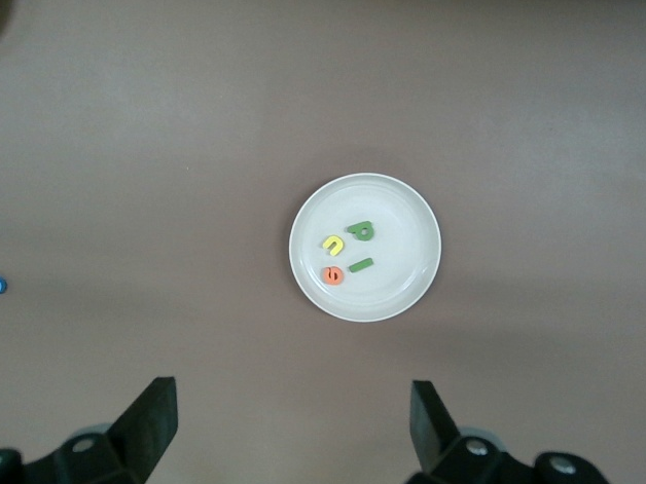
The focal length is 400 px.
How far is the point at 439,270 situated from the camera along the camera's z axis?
0.548 meters

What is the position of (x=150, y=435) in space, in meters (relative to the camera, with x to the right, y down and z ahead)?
(-0.055, 0.062, 0.127)

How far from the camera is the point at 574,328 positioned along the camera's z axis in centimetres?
55.8

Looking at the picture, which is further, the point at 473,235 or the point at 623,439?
the point at 623,439

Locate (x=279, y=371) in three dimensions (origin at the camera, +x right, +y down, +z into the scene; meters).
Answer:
(-0.063, 0.188, 0.576)

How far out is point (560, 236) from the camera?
0.538 meters

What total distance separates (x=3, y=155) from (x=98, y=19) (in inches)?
8.77

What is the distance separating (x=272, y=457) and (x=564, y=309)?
479mm

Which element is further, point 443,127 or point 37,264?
point 37,264

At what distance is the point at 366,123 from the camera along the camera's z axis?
51.8cm

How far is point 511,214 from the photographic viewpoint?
53.4cm

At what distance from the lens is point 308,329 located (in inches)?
22.24

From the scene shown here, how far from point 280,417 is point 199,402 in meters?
0.123

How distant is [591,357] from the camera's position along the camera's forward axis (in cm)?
56.5

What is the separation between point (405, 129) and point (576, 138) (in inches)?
8.84

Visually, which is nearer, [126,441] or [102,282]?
[126,441]

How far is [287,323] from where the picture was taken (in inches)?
22.21

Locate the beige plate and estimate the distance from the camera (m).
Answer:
(403, 221), 0.529 m
